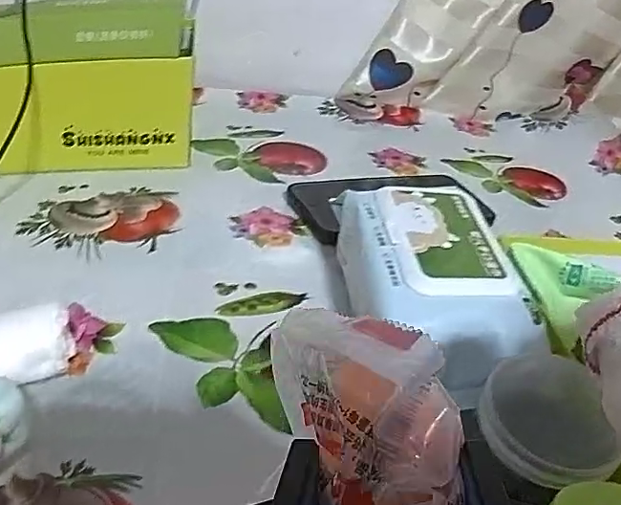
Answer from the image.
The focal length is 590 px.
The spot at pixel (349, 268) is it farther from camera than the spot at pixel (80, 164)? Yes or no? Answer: No.
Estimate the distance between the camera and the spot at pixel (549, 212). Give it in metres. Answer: 0.514 meters.
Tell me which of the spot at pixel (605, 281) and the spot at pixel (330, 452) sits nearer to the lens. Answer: The spot at pixel (330, 452).
